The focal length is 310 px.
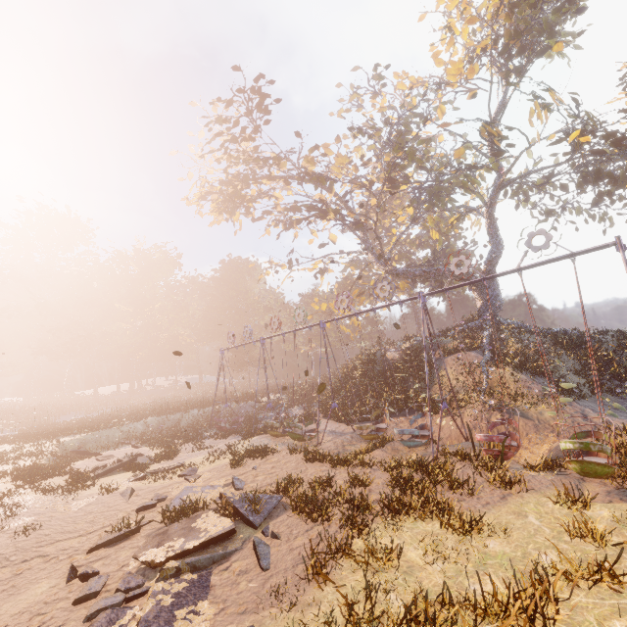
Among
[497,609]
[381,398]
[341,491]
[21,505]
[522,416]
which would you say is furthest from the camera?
[381,398]

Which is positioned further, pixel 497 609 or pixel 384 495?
pixel 384 495

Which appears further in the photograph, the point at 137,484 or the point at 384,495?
the point at 137,484

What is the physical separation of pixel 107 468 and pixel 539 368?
2270 centimetres

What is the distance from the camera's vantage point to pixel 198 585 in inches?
239

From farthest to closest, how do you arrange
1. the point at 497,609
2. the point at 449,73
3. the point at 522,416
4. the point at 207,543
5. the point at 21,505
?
the point at 449,73 > the point at 522,416 > the point at 21,505 > the point at 207,543 > the point at 497,609

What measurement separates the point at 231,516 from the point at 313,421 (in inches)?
348

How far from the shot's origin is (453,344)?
21.9m

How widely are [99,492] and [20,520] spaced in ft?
10.1

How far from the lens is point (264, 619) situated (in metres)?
5.07

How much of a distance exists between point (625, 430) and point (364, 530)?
1032 cm

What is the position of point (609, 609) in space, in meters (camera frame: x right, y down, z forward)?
(4.18, 4.18, 4.43)

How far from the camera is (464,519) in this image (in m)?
6.80

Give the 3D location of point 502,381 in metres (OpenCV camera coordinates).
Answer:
(10.17, 3.67, 16.91)

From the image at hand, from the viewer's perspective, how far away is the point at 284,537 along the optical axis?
24.5ft

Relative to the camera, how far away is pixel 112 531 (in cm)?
870

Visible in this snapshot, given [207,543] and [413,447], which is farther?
[413,447]

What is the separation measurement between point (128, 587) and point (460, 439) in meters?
13.4

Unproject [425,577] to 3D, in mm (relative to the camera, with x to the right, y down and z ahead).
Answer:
(1975, 4648, 5520)

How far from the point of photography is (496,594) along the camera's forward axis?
461cm

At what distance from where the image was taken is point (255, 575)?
6.20 m

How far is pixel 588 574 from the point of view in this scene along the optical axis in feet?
16.1

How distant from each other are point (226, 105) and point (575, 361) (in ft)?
90.5
